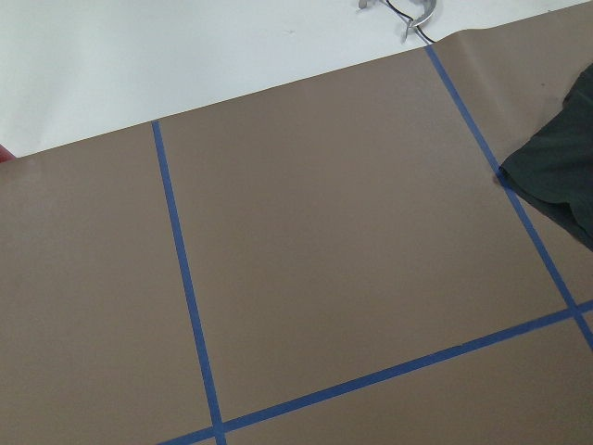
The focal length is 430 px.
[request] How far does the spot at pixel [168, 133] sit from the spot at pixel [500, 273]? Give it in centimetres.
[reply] roughly 45.4 cm
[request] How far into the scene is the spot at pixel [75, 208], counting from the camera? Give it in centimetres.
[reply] roughly 54.7 cm
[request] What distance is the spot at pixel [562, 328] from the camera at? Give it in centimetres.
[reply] roughly 46.4 cm
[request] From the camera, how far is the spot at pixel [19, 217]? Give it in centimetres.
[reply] roughly 54.5 cm
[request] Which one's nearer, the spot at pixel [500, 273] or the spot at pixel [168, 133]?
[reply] the spot at pixel [500, 273]
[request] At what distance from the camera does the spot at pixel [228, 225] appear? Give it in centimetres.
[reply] roughly 52.9 cm
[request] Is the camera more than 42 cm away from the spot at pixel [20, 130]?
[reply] yes
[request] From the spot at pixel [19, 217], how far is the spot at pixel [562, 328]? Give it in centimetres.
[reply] roughly 65.5 cm
